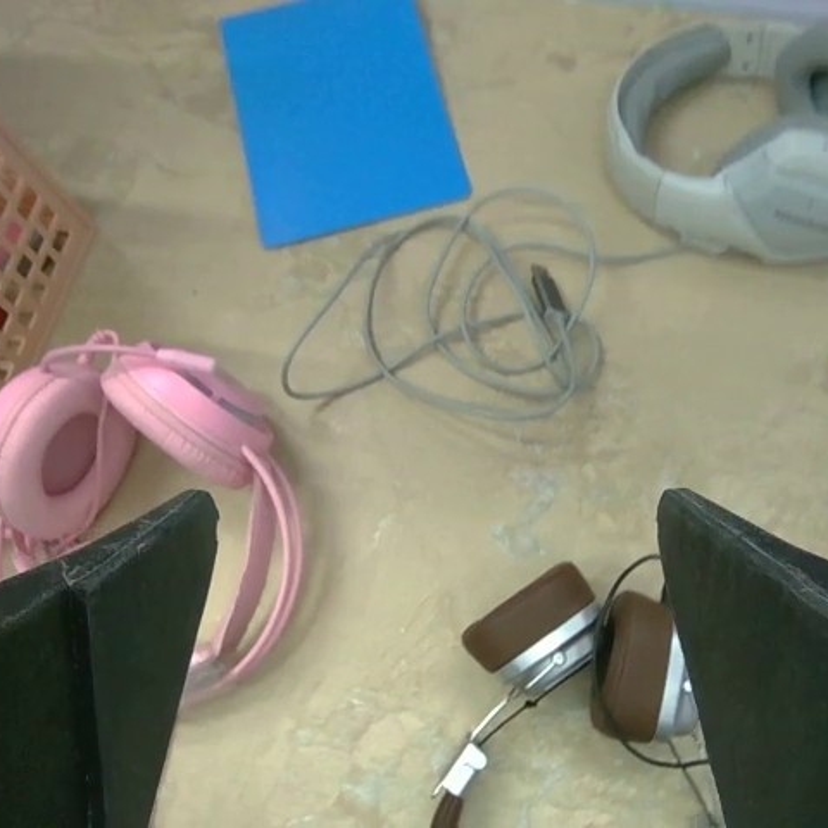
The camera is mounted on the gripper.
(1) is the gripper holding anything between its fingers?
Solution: no, nothing
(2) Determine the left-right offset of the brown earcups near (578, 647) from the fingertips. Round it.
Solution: Right by 7 centimetres.
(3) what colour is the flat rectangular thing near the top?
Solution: bright blue
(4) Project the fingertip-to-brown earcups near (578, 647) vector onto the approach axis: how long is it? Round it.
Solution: About 7 centimetres.
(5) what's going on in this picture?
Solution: a gripper's dark fingers are over a beige surface with three pairs of headphones, a flat blue rectangle and part of a plastic basket.
